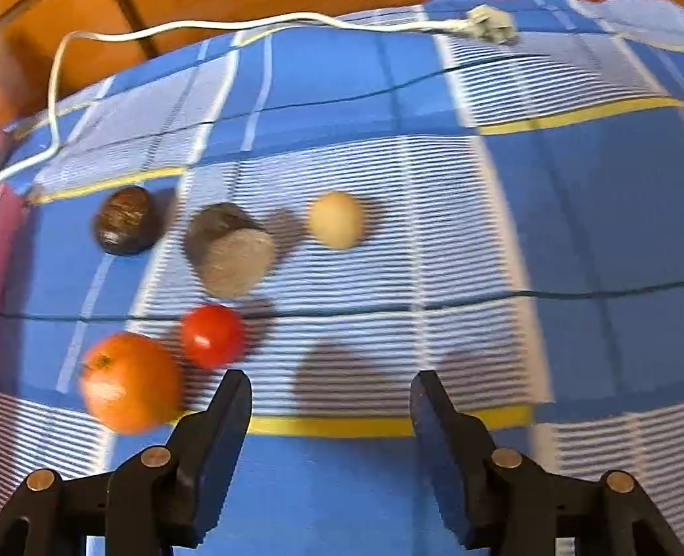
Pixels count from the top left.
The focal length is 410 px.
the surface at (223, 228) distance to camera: 15.6 centimetres
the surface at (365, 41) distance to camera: 25.0 centimetres
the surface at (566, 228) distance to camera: 16.3 centimetres
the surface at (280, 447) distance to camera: 13.6 centimetres
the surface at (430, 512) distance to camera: 11.4 centimetres
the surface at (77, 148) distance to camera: 29.9 centimetres
